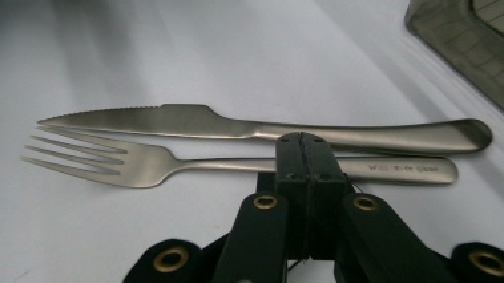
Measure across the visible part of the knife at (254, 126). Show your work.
Physical span ≈ 22.6 cm
Edges: (59, 116), (491, 139)
Span in pixels = √((491 - 59)² + (139 - 116)²) = 433 px
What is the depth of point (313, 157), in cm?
8.3
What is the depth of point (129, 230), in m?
0.134
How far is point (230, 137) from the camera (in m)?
0.146
